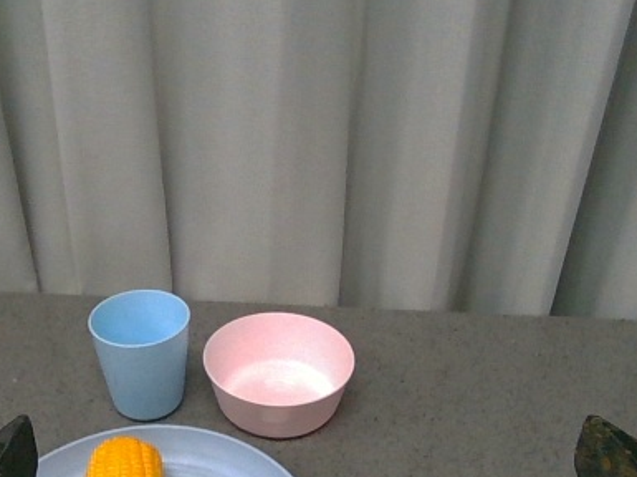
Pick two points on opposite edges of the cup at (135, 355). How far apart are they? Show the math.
Actual size: about 6.5 cm
Opposite edges: (98, 355), (186, 355)
Size in the image = 186 - 98 = 88 px
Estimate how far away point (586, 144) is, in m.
0.567
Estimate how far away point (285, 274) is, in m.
0.658
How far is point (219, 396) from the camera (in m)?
0.510
